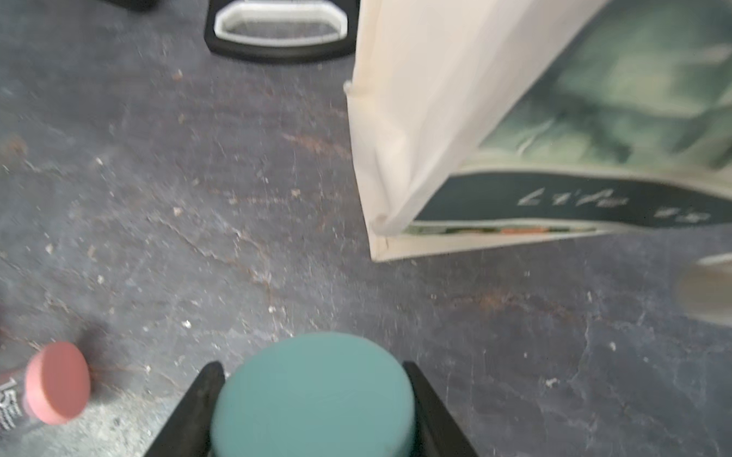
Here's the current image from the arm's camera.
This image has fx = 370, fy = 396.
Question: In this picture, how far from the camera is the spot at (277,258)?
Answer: It's 0.256 m away.

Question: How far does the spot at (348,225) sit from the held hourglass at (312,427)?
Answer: They're about 0.195 m apart.

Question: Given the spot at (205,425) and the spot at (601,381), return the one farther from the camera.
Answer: The spot at (601,381) is deeper.

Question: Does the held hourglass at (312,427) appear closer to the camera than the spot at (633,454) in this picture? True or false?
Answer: True

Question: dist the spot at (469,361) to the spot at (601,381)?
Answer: Approximately 0.081 m.

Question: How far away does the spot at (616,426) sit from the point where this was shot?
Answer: Depth: 0.259 m.

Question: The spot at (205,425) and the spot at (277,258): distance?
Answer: That's roughly 0.180 m.

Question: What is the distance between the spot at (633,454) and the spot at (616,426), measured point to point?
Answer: ~0.015 m

